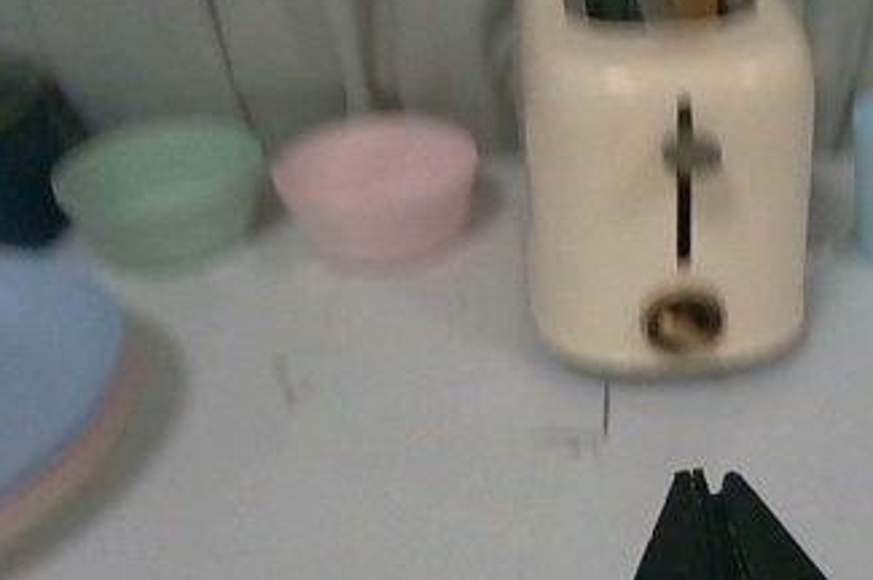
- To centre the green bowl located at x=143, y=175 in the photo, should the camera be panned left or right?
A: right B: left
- B
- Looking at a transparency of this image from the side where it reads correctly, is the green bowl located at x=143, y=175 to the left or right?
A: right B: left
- B
